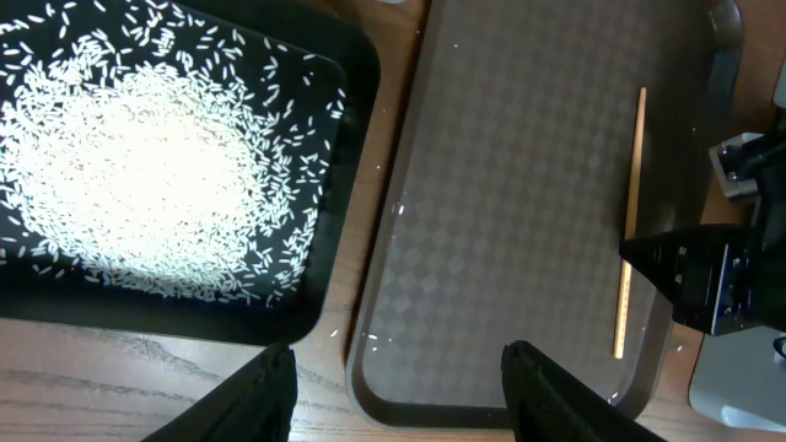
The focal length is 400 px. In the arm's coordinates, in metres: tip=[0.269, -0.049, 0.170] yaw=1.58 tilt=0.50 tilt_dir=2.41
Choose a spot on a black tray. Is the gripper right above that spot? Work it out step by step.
Black tray: at (77, 305)
Where the gripper would land: (300, 248)
Error right in the picture ≈ -0.117 m
Error up in the picture ≈ -0.023 m
Picture right, in the arm's axes = (cos(yaw), sin(yaw)) = (cos(1.58), sin(1.58)) = (-0.009, 1.000)
Picture up, in the arm's axes = (-sin(yaw), cos(yaw)) = (-1.000, -0.009)
Move = error right · picture right + error up · picture up = -0.117 · (-0.009, 1.000) + (-0.023) · (-1.000, -0.009) = (0.024, -0.117) m
New position = tip + move = (0.269, -0.049) + (0.024, -0.117) = (0.293, -0.166) m
Length of the move = √(0.024² + (-0.117)²) = 0.119 m
Lined up (within 0.02 m)? 0.119 ≥ 0.02, so no
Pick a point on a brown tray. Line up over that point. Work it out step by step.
Brown tray: at (495, 264)
Where the gripper would land: (300, 248)
Error right in the picture ≈ 0.149 m
Error up in the picture ≈ -0.018 m
Picture right, in the arm's axes = (cos(yaw), sin(yaw)) = (cos(1.58), sin(1.58)) = (-0.009, 1.000)
Picture up, in the arm's axes = (-sin(yaw), cos(yaw)) = (-1.000, -0.009)
Move = error right · picture right + error up · picture up = 0.149 · (-0.009, 1.000) + (-0.018) · (-1.000, -0.009) = (0.017, 0.149) m
New position = tip + move = (0.269, -0.049) + (0.017, 0.149) = (0.286, 0.100) m
Length of the move = √(0.017² + 0.149²) = 0.150 m
Lined up to begin with (within 0.02 m)? 0.150 ≥ 0.02, so no
